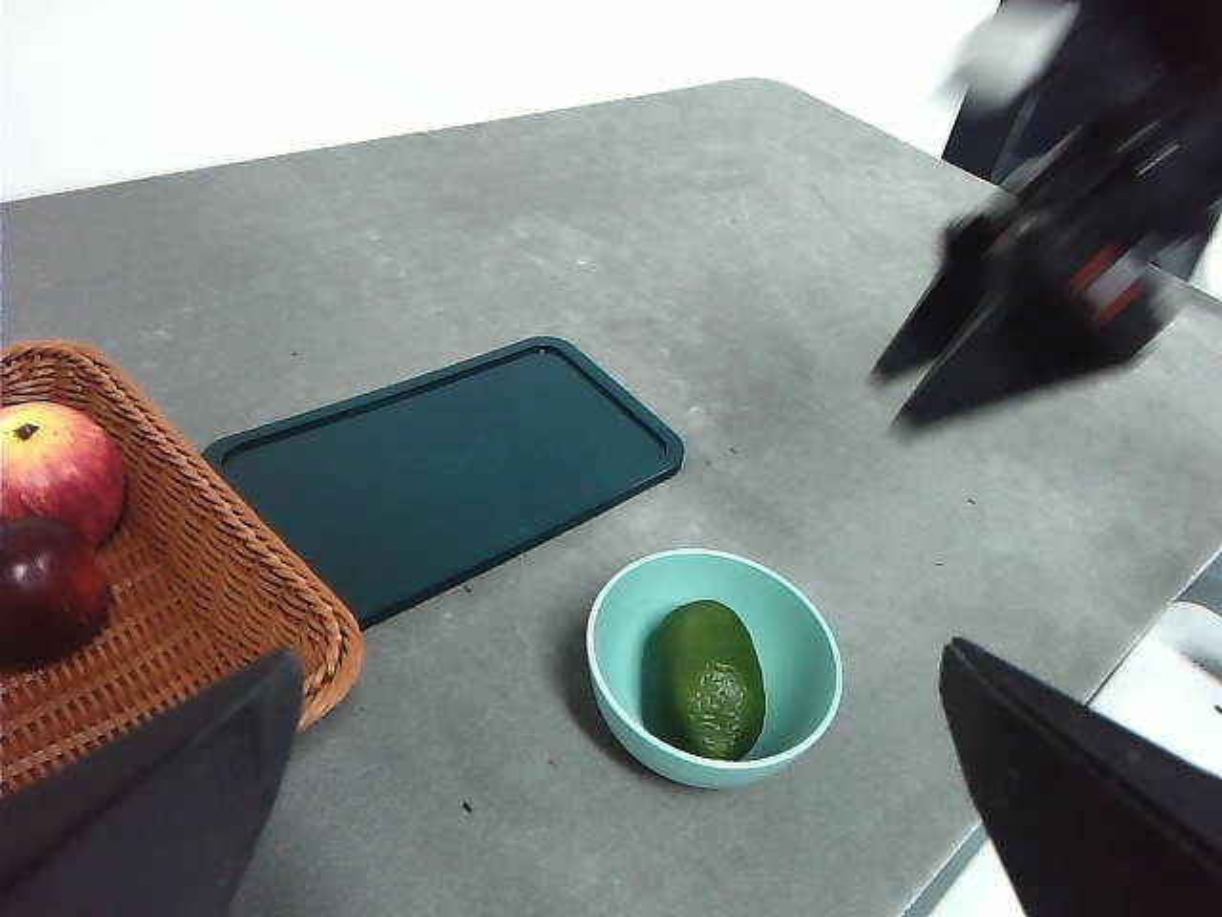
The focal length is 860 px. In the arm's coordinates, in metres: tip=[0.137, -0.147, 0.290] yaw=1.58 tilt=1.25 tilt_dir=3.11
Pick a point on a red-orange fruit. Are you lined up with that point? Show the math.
Red-orange fruit: at (54, 469)
Where the gripper would land, going straight down: below the image
Gap right in the image ≈ -0.241 m
Gap up in the image ≈ 0.232 m
Image right, in the arm's axes = (cos(yaw), sin(yaw)) = (cos(1.58), sin(1.58)) = (-0.009, 1.000)
Image up, in the arm's axes = (-sin(yaw), cos(yaw)) = (-1.000, -0.009)
Move = gap right × image right + gap up × image up = -0.241 × (-0.009, 1.000) + 0.232 × (-1.000, -0.009) = (-0.230, -0.243) m
Goal = tip + move = (0.137, -0.147) + (-0.230, -0.243) = (-0.093, -0.390) m
Length of the move = √((-0.230)² + (-0.243)²) = 0.335 m
Lined up (within 0.02 m)? 0.335 ≥ 0.02, so no
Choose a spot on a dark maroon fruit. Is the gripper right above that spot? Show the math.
Dark maroon fruit: at (42, 589)
Where the gripper would land, going straight down: below the image
Gap right in the image ≈ -0.222 m
Gap up in the image ≈ 0.175 m
Image right, in the arm's axes = (cos(yaw), sin(yaw)) = (cos(1.58), sin(1.58)) = (-0.009, 1.000)
Image up, in the arm's axes = (-sin(yaw), cos(yaw)) = (-1.000, -0.009)
Move = gap right × image right + gap up × image up = -0.222 × (-0.009, 1.000) + 0.175 × (-1.000, -0.009) = (-0.173, -0.224) m
Goal = tip + move = (0.137, -0.147) + (-0.173, -0.224) = (-0.036, -0.371) m
Length of the move = √((-0.173)² + (-0.224)²) = 0.283 m
Lined up (within 0.02 m)? 0.283 ≥ 0.02, so no
